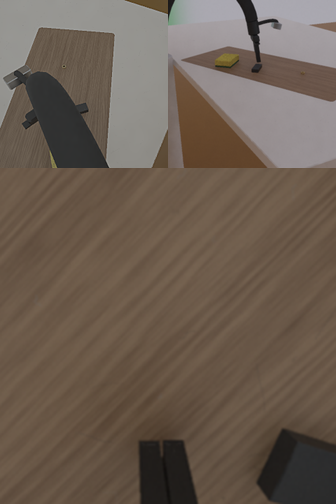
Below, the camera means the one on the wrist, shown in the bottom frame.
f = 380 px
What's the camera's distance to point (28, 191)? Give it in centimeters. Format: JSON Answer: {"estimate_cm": 12.3}
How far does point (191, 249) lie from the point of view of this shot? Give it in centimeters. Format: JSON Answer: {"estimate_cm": 13.6}
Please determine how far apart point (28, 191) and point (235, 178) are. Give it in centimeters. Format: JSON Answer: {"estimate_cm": 6.9}
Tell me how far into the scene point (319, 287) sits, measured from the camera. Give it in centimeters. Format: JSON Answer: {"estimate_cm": 14.6}
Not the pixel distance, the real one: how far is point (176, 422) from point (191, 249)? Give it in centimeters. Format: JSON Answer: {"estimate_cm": 6.5}
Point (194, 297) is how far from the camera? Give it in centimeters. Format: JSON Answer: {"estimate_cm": 13.9}
